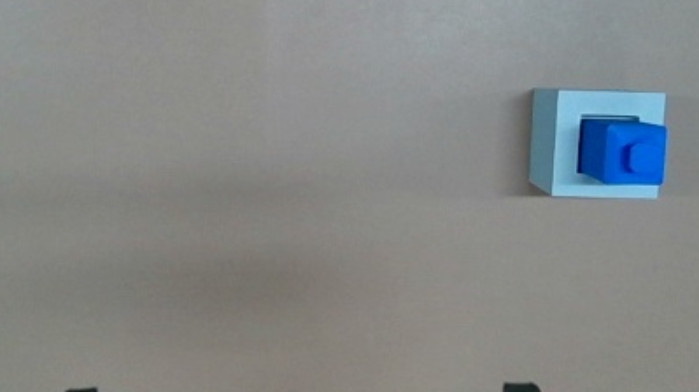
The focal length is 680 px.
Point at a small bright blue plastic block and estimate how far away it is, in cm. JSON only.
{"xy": [621, 149], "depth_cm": 50.9}
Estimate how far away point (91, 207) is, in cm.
66.1
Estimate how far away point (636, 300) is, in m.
0.667
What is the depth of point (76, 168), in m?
0.657
